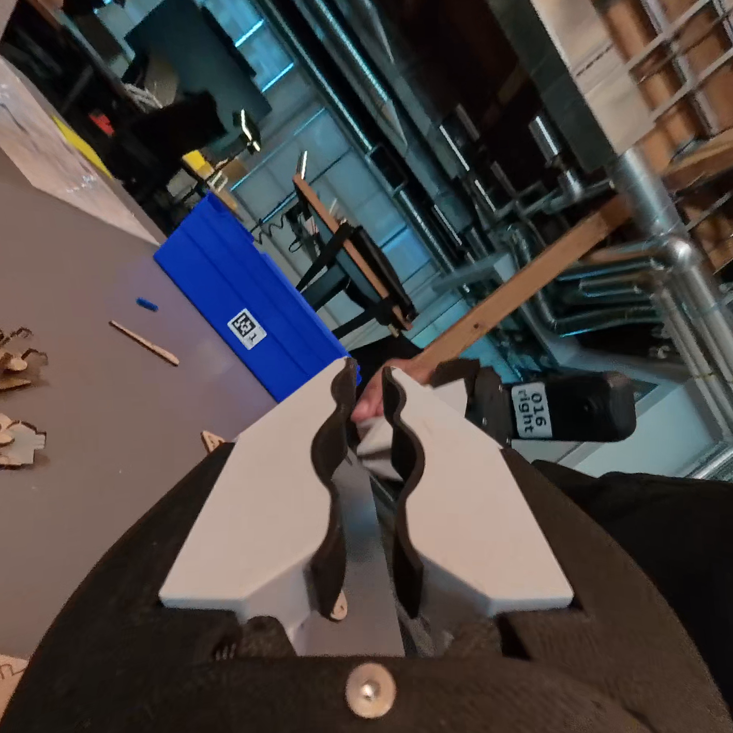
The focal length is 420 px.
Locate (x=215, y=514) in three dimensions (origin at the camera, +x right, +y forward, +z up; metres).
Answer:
(-0.028, 0.076, -0.028)

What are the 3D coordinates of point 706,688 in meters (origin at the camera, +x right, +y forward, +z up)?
(0.044, 0.049, -0.042)

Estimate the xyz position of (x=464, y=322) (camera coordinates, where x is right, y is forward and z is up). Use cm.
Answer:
(70.8, 302.7, 28.9)

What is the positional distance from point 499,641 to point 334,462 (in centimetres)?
5.2

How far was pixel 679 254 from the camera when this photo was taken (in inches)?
91.30

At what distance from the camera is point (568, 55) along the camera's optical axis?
2365mm

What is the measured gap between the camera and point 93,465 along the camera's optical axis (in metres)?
0.185

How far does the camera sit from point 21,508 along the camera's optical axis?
0.465 feet

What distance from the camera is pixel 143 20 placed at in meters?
5.356

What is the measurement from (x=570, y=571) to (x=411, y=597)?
2.8 cm

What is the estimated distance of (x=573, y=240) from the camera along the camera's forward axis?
2.996 m

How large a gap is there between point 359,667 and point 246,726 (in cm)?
1.4

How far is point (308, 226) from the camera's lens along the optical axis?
1982 mm

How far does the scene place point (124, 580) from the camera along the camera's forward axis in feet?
0.212

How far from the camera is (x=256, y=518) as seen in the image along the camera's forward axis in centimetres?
7.5
